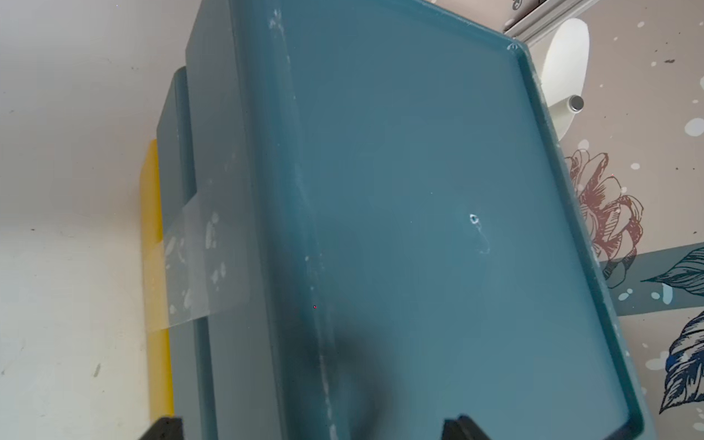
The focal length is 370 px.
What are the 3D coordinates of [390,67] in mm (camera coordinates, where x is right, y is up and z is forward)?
(15, 58, 156)

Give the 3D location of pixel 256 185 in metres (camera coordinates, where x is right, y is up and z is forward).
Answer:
(-0.029, 0.010, 0.108)

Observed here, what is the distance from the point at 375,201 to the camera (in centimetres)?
13.0

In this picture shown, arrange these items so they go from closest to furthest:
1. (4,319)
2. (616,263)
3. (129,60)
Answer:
(4,319) → (129,60) → (616,263)

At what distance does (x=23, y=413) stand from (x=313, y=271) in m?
0.246

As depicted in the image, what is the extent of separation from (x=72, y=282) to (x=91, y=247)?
2.6 cm

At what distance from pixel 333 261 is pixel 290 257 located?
1.6 cm

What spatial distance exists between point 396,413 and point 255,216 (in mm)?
69

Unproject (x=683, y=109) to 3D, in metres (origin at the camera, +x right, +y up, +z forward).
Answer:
(0.493, 0.155, 0.615)

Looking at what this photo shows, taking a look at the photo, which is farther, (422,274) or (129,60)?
(129,60)

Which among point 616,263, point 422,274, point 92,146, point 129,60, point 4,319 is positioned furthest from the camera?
point 616,263

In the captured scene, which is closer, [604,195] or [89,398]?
[89,398]

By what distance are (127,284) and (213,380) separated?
0.568ft

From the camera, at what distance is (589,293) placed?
0.673 feet

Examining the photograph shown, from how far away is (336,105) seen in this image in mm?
131

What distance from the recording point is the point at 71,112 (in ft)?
0.905

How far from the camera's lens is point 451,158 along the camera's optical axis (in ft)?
0.542

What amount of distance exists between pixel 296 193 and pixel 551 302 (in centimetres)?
13.6

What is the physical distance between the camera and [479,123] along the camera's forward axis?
0.187m

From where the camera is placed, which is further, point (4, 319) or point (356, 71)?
point (4, 319)

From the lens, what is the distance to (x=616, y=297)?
691 mm

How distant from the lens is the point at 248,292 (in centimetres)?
11.3

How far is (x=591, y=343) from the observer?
0.631 feet
